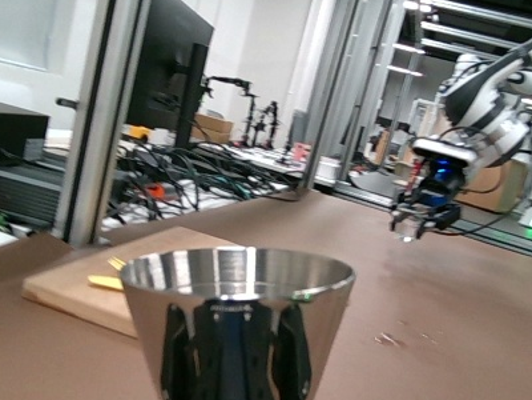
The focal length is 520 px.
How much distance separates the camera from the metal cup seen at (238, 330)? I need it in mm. 92
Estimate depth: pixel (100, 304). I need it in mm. 438
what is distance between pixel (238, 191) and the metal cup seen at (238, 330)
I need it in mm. 1202
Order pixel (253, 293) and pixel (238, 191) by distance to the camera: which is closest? pixel (253, 293)
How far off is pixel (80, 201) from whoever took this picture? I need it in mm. 579
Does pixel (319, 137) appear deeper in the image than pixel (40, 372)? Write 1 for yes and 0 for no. 1
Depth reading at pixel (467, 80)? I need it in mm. 1003
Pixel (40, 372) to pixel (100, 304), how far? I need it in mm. 95
